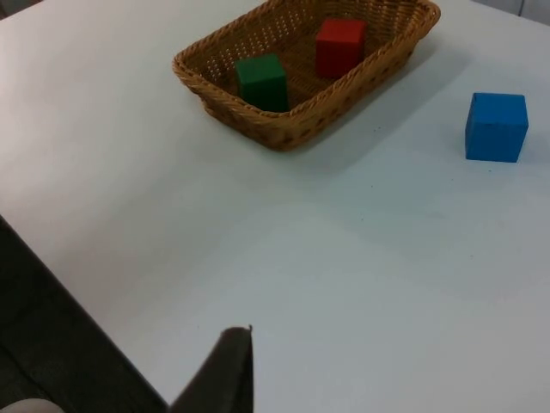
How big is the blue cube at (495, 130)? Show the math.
True size ≈ 6.8 cm
Edges: (494, 161), (498, 93)
Size in the image = √((498 - 494)² + (161 - 93)²) = 68 px
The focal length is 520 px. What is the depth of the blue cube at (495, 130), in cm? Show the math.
Depth = focal length × true size / size in the image = 520 × 6.8 / 68 = 52.0 cm
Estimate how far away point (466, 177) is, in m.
0.533
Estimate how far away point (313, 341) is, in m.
0.430
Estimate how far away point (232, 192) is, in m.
0.548
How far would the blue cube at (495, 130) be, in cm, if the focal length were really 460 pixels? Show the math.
Depth = focal length × true size / size in the image = 460 × 6.8 / 68 = 46.0 cm
